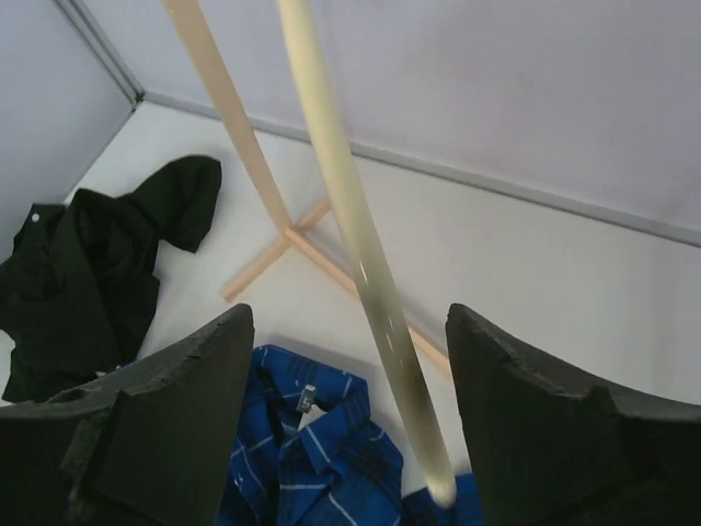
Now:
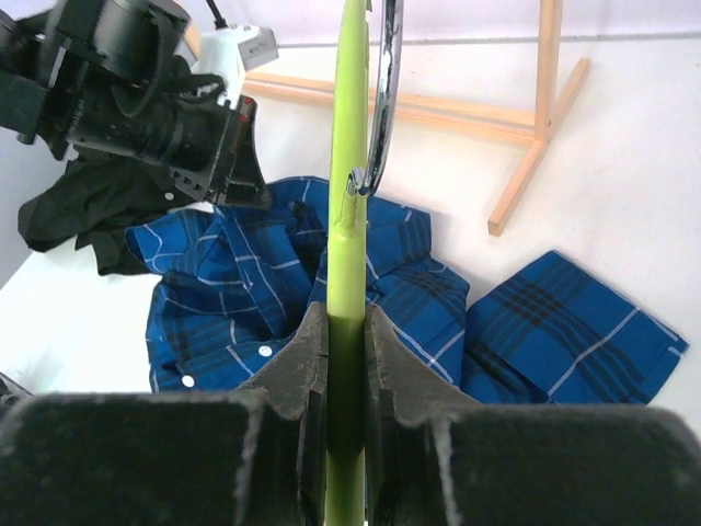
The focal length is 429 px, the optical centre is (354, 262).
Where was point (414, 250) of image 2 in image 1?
[356, 421]
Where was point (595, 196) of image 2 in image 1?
hidden
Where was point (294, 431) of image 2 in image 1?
on the gripper
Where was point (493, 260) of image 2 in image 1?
hidden
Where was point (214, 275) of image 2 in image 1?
hidden
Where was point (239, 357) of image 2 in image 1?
out of view
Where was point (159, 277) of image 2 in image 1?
hidden
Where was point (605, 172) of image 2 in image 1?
hidden
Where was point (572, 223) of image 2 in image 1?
hidden
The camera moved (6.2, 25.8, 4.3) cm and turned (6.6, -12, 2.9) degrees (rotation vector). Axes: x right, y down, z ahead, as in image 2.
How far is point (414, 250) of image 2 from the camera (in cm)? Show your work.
In image 1: (356, 421)
Lens distortion: small
Corrected for the turn = (356, 421) rotated by (-6.6, 12, -2.9) degrees = (460, 483)
Shift in y = 483 - 250 = 233 px
Pixels from centre = 483 - 262 = 221 px
Depth = (focal length * move down - pixels from centre * move ahead) / shift = (429 * 25.8 - 221 * 4.3) / 233 = (11068.2 - 950.3) / 233 = 10117.9 / 233 = 43.4 cm
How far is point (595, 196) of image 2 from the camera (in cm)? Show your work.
In image 1: hidden, so can't triangulate
Estimated depth: about 44.7 cm
